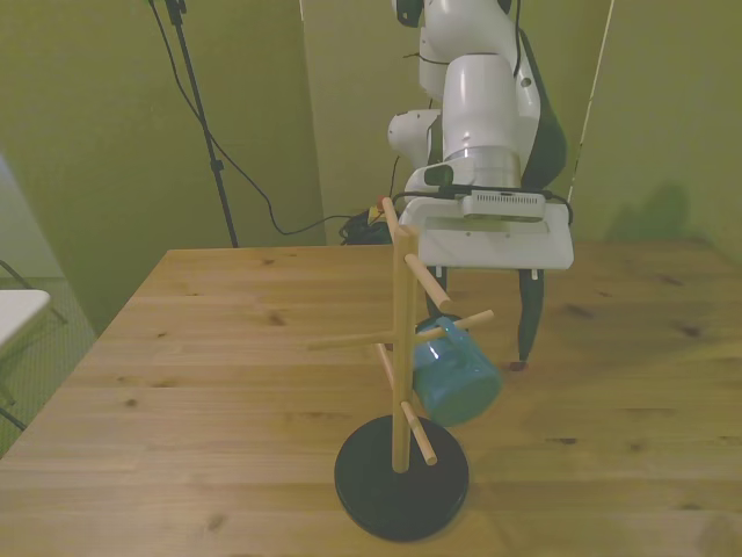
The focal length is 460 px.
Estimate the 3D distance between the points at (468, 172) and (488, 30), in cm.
28.7
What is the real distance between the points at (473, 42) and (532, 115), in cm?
15.0
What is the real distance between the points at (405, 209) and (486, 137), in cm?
11.7
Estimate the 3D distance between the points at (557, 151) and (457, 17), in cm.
24.5
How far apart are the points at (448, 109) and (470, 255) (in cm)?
17.2
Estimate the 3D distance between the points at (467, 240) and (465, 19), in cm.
35.5
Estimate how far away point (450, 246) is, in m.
0.488
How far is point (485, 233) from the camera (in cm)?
49.5
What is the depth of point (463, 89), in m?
0.506
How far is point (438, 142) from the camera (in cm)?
56.3
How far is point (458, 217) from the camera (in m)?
0.498
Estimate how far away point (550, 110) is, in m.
0.599
